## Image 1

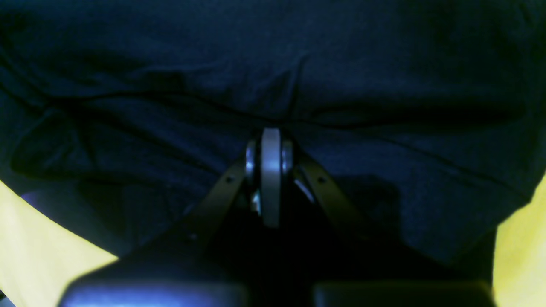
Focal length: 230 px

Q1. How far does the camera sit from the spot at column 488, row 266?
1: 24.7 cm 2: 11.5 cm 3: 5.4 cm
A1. 2

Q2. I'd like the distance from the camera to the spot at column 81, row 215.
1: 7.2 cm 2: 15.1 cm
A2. 2

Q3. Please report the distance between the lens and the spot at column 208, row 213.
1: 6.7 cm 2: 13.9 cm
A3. 1

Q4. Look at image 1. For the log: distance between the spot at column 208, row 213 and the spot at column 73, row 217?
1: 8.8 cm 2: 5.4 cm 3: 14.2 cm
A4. 3

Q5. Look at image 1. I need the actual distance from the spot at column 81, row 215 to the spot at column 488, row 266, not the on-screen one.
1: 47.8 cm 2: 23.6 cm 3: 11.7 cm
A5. 2

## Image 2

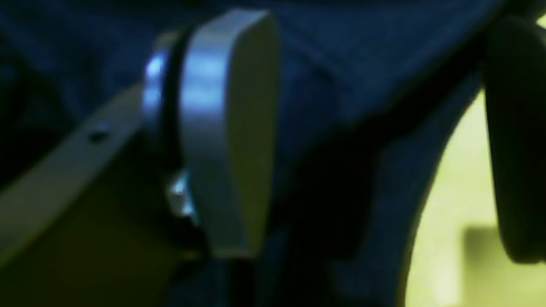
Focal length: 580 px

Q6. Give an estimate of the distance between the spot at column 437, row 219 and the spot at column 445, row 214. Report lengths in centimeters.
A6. 0.3 cm

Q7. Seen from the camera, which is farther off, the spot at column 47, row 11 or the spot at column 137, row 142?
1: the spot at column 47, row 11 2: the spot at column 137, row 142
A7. 1

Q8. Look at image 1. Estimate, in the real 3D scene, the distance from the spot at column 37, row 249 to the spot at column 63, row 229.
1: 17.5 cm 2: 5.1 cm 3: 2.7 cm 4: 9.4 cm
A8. 3

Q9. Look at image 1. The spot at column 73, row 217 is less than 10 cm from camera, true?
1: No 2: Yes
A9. 1

